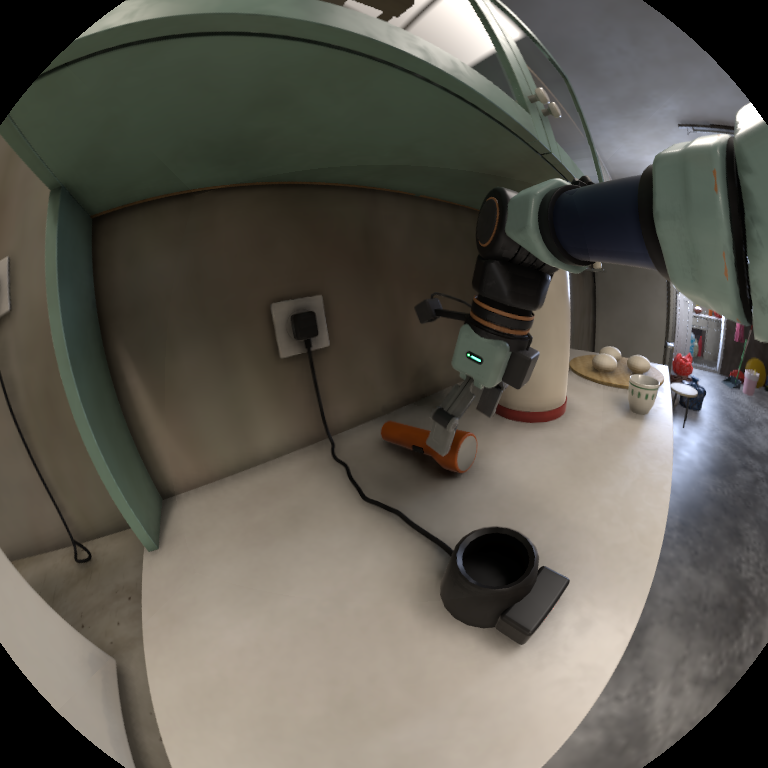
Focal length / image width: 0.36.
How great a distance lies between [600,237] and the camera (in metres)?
0.10

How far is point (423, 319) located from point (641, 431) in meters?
0.42

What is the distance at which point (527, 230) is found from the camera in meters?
0.14

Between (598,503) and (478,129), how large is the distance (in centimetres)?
46.2

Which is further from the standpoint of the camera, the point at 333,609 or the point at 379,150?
the point at 379,150

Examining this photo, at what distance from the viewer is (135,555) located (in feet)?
0.73

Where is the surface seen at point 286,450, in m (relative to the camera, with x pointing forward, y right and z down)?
(0.437, -0.163, 0.111)

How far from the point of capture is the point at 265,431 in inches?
16.15

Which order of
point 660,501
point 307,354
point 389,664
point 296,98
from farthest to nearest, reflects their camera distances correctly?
point 307,354
point 660,501
point 296,98
point 389,664

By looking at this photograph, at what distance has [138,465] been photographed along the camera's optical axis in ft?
0.89

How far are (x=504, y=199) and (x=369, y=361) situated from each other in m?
0.37

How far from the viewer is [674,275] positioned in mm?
57

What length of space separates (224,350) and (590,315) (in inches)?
75.88

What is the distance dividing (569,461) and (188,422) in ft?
1.77

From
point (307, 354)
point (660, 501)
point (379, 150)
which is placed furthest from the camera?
point (307, 354)

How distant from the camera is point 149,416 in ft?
0.97

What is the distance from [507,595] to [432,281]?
21.74 inches

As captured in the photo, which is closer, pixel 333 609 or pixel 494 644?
pixel 494 644

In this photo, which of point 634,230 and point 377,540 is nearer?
point 634,230

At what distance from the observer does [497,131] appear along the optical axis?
0.22 metres

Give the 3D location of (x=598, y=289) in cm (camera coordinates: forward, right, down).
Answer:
(137.7, 140.7, -62.0)

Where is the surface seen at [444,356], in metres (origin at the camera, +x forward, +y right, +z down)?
(0.619, 0.137, -0.062)

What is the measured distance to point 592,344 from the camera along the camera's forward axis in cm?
153.8
